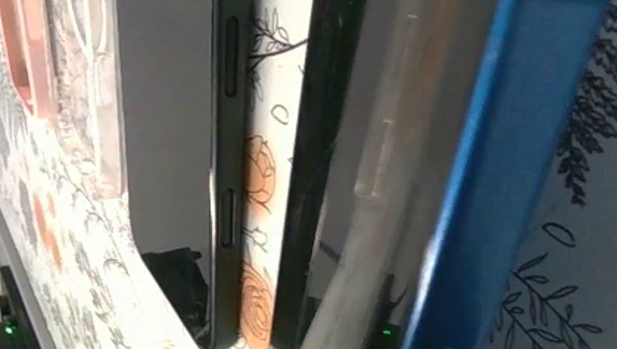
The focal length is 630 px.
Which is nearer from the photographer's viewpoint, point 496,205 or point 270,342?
point 496,205

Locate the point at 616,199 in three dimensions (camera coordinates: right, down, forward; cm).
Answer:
(3.7, 0.3, 7.5)

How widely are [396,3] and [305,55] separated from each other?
42mm

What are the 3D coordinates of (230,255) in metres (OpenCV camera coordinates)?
(-0.020, 0.021, 0.163)

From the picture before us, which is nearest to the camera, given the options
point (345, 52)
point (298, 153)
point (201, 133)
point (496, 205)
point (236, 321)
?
point (496, 205)

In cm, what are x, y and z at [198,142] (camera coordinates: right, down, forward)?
(-2.7, -0.8, 15.5)

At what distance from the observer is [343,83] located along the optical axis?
0.341 ft

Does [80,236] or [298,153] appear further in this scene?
[80,236]

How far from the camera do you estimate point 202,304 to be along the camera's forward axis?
17.5 cm

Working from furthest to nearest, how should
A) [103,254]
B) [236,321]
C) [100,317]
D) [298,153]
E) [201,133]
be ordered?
1. [100,317]
2. [103,254]
3. [236,321]
4. [201,133]
5. [298,153]

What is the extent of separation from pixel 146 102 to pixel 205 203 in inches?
1.64

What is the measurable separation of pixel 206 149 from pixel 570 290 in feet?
0.305

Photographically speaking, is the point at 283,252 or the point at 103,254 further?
the point at 103,254

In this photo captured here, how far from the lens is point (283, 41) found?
0.432 feet

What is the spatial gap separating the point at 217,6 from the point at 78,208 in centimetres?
22.5

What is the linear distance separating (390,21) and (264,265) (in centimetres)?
8.5

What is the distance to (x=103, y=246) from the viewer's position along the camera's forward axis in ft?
0.979

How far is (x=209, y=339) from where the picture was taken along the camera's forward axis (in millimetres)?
176

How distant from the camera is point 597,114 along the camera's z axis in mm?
75

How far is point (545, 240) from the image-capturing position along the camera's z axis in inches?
3.32

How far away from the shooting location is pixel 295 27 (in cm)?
12.7

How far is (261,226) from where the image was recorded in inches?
6.08

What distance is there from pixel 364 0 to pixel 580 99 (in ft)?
0.115
